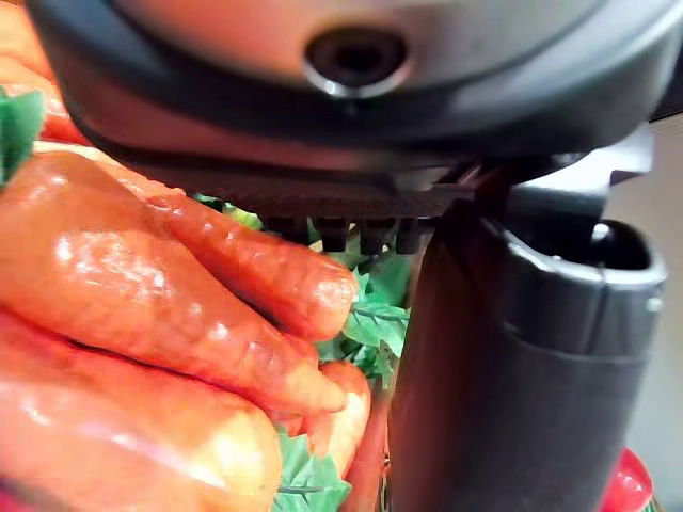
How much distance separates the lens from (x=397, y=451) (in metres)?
0.084

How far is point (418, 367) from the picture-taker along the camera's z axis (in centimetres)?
7.4

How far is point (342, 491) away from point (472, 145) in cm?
12.4

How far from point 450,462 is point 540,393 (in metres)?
0.025

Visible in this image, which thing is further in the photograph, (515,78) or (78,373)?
(78,373)

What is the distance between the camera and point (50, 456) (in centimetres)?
5.7

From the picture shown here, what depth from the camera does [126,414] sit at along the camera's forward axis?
64 mm

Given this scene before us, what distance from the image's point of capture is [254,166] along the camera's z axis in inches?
2.12

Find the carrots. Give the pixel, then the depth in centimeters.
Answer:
(181, 288), 7.0 centimeters

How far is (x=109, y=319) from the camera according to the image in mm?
63

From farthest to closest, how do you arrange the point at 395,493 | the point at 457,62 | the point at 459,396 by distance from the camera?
1. the point at 395,493
2. the point at 459,396
3. the point at 457,62

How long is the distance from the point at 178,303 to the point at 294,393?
38 mm

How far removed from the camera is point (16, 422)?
5.4cm

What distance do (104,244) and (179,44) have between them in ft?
0.145

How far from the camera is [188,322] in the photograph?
0.231ft

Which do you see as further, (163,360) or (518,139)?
(163,360)

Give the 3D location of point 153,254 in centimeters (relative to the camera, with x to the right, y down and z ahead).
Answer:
(-4.4, -0.4, 6.9)

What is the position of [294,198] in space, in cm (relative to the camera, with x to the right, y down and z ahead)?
(-1.5, -1.7, 7.5)
